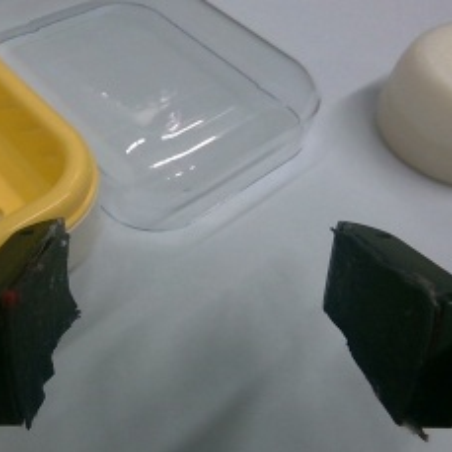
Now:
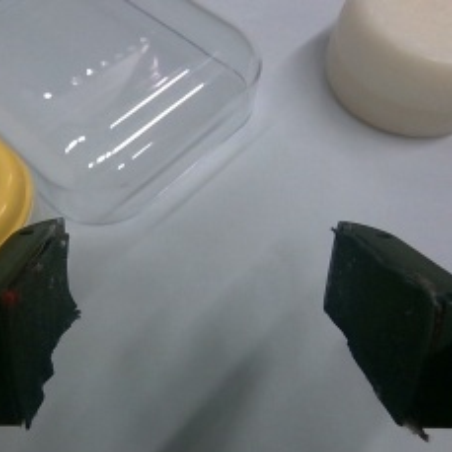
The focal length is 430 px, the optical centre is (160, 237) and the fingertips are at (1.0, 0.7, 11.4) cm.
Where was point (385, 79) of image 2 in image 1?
[442, 124]
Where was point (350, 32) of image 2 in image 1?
[407, 78]
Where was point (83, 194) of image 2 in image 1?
[138, 196]
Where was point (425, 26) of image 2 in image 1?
out of view
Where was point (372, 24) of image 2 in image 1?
[430, 72]
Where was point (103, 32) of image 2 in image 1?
[167, 55]
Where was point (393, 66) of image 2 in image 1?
out of view
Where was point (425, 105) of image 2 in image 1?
out of view
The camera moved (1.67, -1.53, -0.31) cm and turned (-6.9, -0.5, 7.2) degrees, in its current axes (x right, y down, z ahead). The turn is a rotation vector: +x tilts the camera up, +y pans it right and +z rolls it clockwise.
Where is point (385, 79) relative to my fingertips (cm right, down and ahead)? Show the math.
In image 1: (442, 124)
Lens distortion: small
Corrected for the turn = (442, 124) rotated by (6.9, 0.5, -7.2) degrees = (440, 29)
Disparity in x = 440 - 385 = 55 px
Pixels from centre = 440 - 160 = 280 px
Depth = (focal length * move right - pixels from centre * move ahead) / disparity = (430 * 1.67 - 280 * (-0.31)) / 55 = (718.1 - (-86.8)) / 55 = 804.9 / 55 = 14.6 cm
Right of the camera = (x - centre x) * depth / focal length = (385 - 160) * 14.6 / 430 = 7.6 cm
Down from the camera = (y - centre y) * depth / focal length = (79 - 237) * 14.6 / 430 = -5.4 cm
From the fingertips = (right, down, depth) - fingertips = (7.6, -5.4, 14.6) - (1.0, 0.7, 11.4) = (6.6, -6.1, 3.2) cm
Is that point where the fingertips would close? no
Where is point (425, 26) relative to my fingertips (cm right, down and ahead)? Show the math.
In image 1: out of view, so can't triangulate
Depth ≈ 13.9 cm
Right of the camera ≈ 8.7 cm
Down from the camera ≈ -6.9 cm
From the fingertips = (right, down, depth) - fingertips = (8.7, -6.9, 13.9) - (1.0, 0.7, 11.4) = (7.7, -7.6, 2.5) cm
Is that point where the fingertips would close? no
